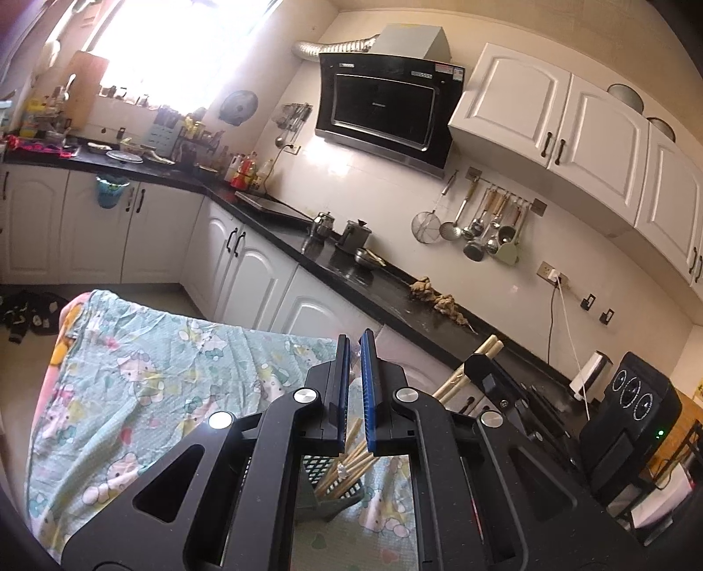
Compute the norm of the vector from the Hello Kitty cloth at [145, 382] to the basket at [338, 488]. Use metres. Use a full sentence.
The distance from the Hello Kitty cloth at [145, 382] to the basket at [338, 488] is 0.364 meters.
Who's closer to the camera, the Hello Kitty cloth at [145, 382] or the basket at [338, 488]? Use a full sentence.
Checking the Hello Kitty cloth at [145, 382] against the basket at [338, 488], the one with less depth is the basket.
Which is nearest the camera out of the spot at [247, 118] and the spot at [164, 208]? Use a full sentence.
Comparing the spot at [247, 118] with the spot at [164, 208], the nearer to the camera is the spot at [164, 208].
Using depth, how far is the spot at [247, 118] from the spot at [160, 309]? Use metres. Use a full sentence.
The Euclidean distance from the spot at [247, 118] to the spot at [160, 309] measures 1.513 meters.
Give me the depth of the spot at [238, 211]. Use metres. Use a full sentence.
The picture puts the spot at [238, 211] at a depth of 1.140 meters.
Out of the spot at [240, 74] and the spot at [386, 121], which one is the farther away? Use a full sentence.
Comparing how far the spot at [240, 74] and the spot at [386, 121] are from the camera, the farther is the spot at [240, 74].
